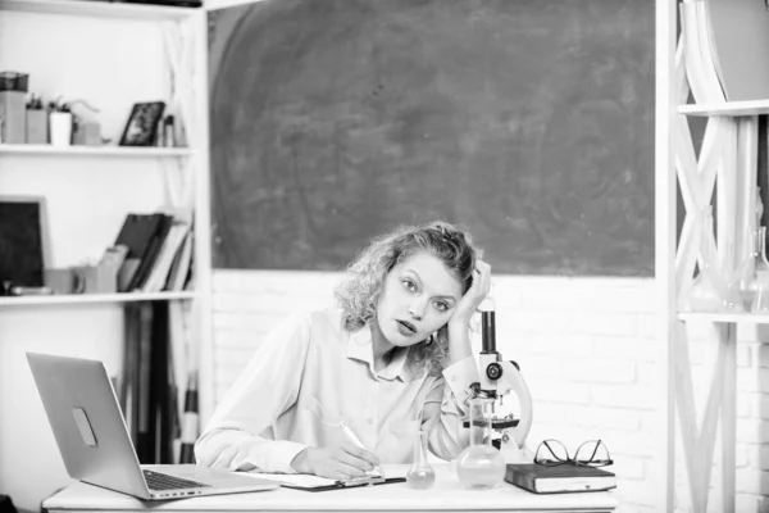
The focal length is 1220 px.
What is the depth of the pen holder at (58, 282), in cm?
473.0
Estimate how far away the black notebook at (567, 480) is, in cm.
249.2
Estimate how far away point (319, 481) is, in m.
2.568
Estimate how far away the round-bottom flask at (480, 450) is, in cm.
247.7
